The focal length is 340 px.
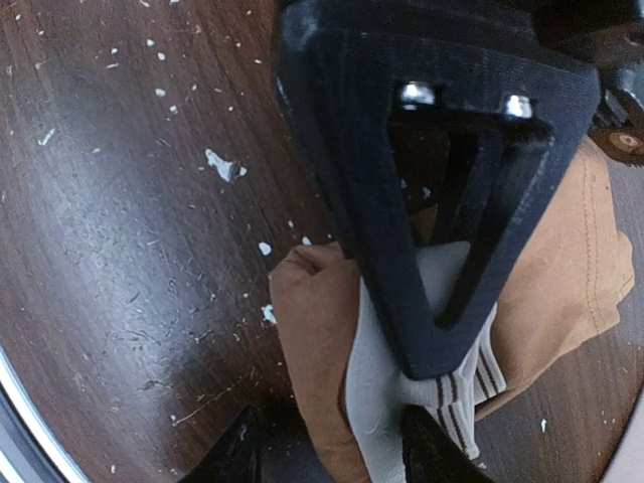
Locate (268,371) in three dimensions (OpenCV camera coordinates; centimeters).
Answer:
(-1.9, 4.3, 10.3)

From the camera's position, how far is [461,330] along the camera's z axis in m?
0.07

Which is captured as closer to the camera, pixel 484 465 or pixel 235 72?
pixel 235 72

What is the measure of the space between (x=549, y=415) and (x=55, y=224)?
234 millimetres

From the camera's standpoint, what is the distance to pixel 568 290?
0.383 feet

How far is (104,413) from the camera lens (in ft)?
0.29

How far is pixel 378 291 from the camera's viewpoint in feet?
0.22

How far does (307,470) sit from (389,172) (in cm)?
10.9

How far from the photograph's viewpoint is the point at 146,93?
9.6 cm

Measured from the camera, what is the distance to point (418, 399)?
0.273 feet

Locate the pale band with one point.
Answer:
(388, 381)

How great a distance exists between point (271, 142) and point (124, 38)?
7.0 cm

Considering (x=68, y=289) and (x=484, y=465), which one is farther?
(x=484, y=465)

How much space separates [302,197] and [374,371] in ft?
0.19

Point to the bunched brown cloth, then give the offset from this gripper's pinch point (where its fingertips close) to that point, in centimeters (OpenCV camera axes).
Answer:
[322, 333], offset (-0.3, -3.1, -0.8)

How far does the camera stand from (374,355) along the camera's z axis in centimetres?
7.8

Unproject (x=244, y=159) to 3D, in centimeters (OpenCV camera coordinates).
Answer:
(-2.6, -2.5, 10.4)

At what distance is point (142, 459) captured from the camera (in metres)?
0.09

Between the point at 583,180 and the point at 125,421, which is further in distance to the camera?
the point at 583,180
